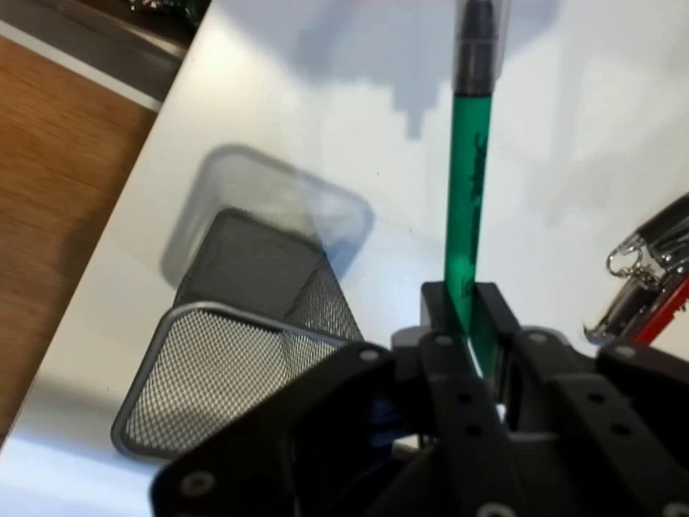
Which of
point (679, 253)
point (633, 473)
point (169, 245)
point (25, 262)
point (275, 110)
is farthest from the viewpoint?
point (25, 262)

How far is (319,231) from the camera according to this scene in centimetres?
31.6

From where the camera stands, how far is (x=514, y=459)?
80mm

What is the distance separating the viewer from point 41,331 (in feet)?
4.010

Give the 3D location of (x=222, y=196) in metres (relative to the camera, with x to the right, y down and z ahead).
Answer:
(-0.067, -0.034, 0.295)

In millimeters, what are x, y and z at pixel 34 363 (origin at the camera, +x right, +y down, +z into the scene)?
(-730, 248, 1268)

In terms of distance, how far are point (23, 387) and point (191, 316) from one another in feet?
4.055

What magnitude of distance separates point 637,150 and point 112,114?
918 millimetres

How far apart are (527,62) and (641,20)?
6.2 centimetres

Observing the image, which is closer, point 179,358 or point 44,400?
point 179,358

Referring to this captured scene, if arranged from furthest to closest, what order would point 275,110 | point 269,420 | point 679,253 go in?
point 679,253
point 275,110
point 269,420

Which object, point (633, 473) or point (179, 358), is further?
point (179, 358)

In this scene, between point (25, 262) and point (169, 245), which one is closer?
point (169, 245)

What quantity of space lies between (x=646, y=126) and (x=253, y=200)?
233 mm

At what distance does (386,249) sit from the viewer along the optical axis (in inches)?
12.97

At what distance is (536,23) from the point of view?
264 mm

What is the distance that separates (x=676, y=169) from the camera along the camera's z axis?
325mm

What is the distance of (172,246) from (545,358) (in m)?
0.241

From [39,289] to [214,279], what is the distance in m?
1.019

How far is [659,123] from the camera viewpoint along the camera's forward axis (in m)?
0.305

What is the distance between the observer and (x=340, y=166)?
29.3cm

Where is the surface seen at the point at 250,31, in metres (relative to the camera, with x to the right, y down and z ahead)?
(-0.044, -0.107, 0.249)

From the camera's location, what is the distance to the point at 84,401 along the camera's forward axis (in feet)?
1.204
